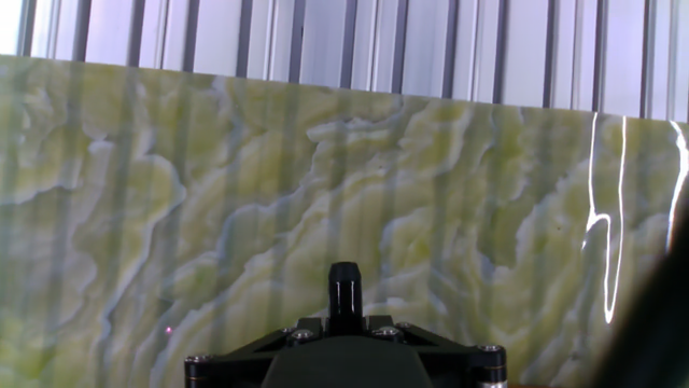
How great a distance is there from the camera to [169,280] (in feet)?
1.194

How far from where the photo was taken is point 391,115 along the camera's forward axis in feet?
1.243

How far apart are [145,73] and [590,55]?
34.8 centimetres

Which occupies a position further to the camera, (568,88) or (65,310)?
(568,88)

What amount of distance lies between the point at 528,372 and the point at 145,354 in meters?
0.289

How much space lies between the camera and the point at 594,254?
0.383 meters

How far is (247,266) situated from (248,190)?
0.058 metres

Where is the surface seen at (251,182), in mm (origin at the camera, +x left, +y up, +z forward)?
(74, 14, 370)

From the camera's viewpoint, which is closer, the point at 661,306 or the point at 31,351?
the point at 31,351

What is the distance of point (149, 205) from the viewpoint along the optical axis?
1.198 feet

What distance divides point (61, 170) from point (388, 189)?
0.244 meters

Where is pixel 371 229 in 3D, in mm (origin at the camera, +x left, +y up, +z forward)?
(-18, -22, 375)

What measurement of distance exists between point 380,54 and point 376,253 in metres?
0.156

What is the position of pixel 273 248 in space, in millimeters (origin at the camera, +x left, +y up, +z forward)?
(57, -36, 369)

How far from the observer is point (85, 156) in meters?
0.364

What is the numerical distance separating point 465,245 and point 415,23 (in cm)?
17.9

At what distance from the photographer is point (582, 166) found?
385mm

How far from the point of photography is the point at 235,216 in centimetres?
36.9

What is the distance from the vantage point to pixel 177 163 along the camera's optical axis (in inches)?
14.48

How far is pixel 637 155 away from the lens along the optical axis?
1.274ft
